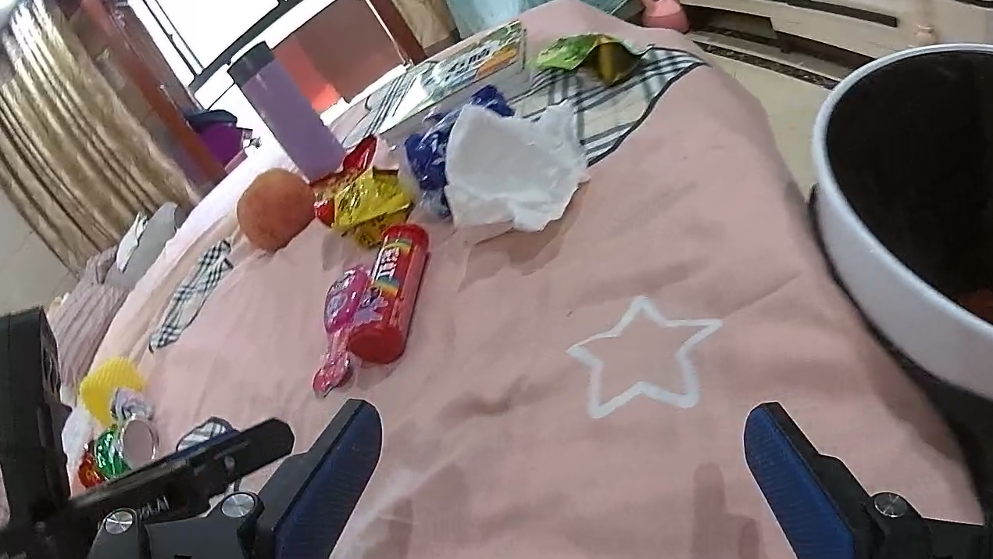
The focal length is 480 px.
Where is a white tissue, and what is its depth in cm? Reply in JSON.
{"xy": [512, 172], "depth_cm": 25.3}
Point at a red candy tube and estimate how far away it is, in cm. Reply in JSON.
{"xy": [382, 320], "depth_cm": 23.5}
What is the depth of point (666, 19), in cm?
152.3
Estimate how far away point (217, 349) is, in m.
0.370
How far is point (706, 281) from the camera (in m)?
0.186
